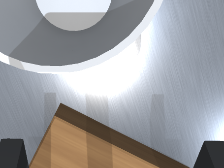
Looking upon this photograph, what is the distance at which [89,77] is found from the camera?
0.226 metres

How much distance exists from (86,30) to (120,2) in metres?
0.042

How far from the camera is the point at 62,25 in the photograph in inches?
8.42

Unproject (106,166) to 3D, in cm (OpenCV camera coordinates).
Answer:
(-0.3, 5.8, 20.0)

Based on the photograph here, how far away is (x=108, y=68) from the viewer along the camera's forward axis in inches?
8.89

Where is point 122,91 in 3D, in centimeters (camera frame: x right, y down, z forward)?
(0.9, 0.6, 23.0)

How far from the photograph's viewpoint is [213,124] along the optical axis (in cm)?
23.9

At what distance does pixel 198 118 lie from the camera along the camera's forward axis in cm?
23.7

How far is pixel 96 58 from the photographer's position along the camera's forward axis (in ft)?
0.365

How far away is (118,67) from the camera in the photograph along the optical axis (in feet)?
0.742

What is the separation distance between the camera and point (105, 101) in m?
0.230

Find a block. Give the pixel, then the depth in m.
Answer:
(112,167), 0.200 m
